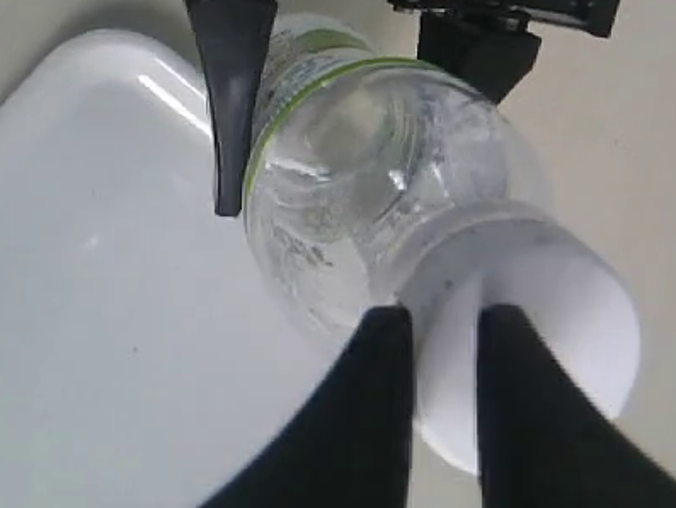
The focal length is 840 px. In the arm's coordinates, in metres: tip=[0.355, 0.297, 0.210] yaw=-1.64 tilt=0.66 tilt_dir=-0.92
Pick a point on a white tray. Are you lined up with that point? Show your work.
White tray: pixel (103, 357)
Spot straight below the gripper: (449, 373)
Error right in the image ≈ -0.004 m
Error up in the image ≈ -0.038 m
Image right, in the arm's axes = (cos(yaw), sin(yaw)) = (cos(-1.64), sin(-1.64)) = (-0.069, -0.998)
Image up, in the arm's axes = (-sin(yaw), cos(yaw)) = (0.998, -0.069)
Move = error right × image right + error up × image up = -0.004 × (-0.069, -0.998) + (-0.038) × (0.998, -0.069) = (-0.038, 0.007) m
Target = tip + move = (0.355, 0.297) + (-0.038, 0.007) = (0.317, 0.304) m
Length of the move = √((-0.038)² + 0.007²) = 0.039 m
Lined up (within 0.02 m)? 0.039 ≥ 0.02, so no
